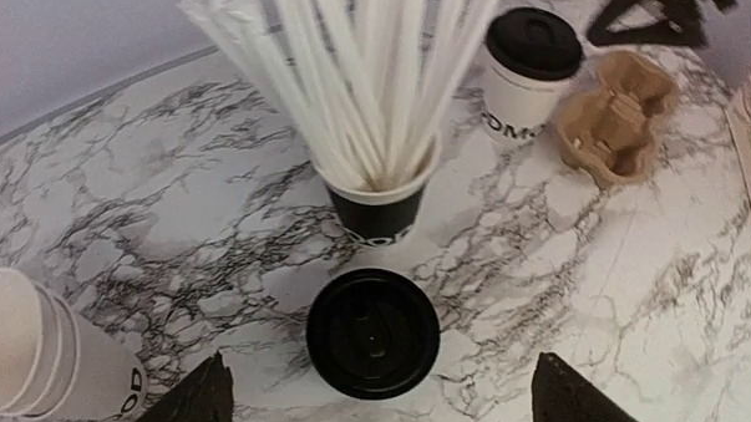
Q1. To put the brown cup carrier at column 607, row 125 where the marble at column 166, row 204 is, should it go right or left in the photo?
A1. left

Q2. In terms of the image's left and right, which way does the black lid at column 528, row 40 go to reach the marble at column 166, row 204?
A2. left

